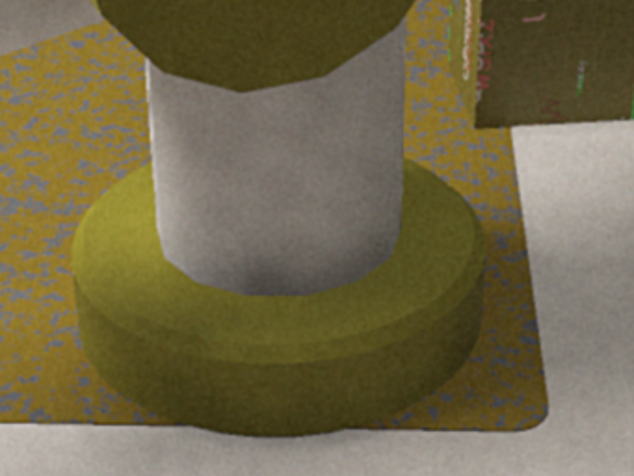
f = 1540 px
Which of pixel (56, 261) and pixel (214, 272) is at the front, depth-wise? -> pixel (214, 272)
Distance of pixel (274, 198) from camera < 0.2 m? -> No.
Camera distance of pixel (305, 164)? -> Close to 0.443 m.
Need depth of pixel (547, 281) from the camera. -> 0.536 m from the camera.
